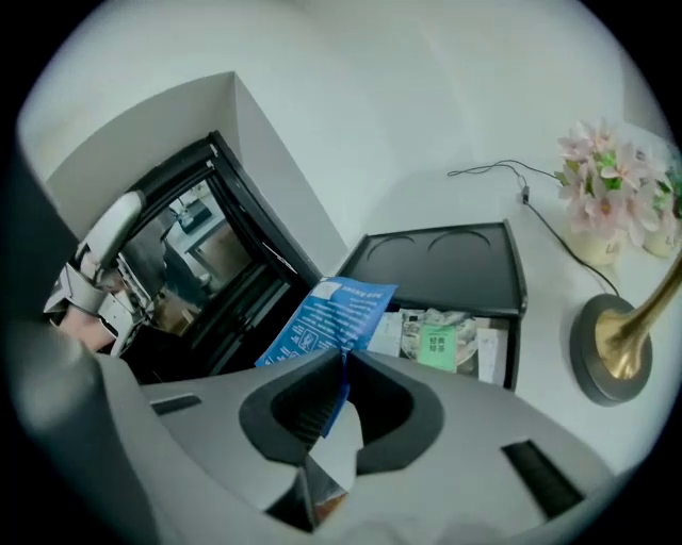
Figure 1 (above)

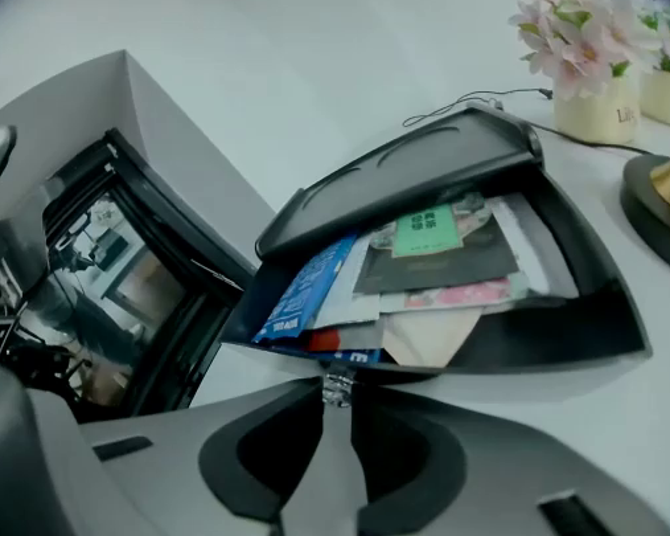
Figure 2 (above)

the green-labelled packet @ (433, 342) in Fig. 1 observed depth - 14.7 centimetres
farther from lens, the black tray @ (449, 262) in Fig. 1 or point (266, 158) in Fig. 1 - Point (266, 158) in Fig. 1
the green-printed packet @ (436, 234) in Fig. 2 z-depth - 10.7 centimetres
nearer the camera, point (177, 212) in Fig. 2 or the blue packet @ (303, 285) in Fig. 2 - The blue packet @ (303, 285) in Fig. 2
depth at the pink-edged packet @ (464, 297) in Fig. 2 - 7.9 centimetres
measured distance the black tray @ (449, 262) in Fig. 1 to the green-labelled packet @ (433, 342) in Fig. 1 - 9.7 centimetres
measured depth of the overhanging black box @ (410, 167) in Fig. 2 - 13.8 centimetres
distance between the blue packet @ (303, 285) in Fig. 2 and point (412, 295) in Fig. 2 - 8.0 centimetres
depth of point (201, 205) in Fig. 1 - 102.4 centimetres
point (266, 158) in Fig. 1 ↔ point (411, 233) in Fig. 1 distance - 45.3 centimetres
